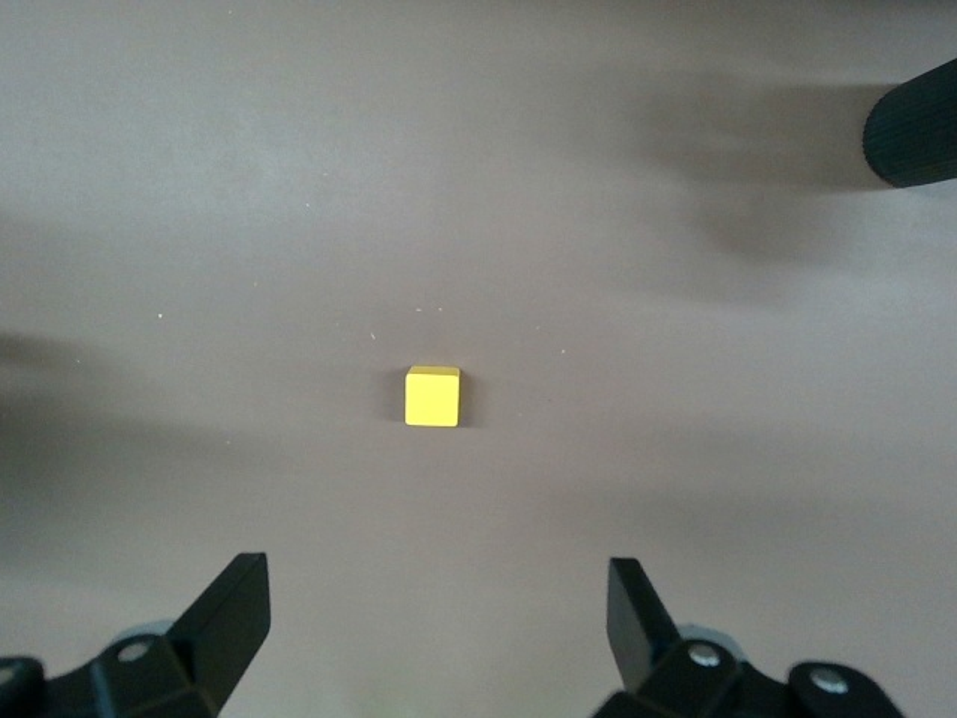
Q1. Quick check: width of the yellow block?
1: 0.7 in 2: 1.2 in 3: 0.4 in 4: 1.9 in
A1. 4

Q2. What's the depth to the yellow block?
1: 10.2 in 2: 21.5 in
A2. 2

